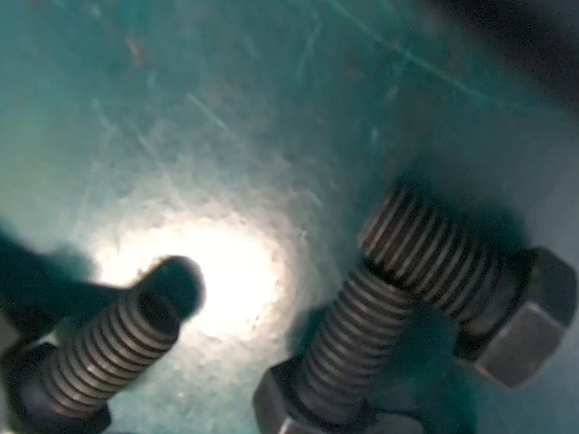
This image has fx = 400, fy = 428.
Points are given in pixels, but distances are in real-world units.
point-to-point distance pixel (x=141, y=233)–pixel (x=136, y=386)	0.035 meters
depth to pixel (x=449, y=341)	0.076 meters
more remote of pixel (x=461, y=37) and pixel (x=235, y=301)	pixel (x=235, y=301)
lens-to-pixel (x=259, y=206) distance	0.077 meters
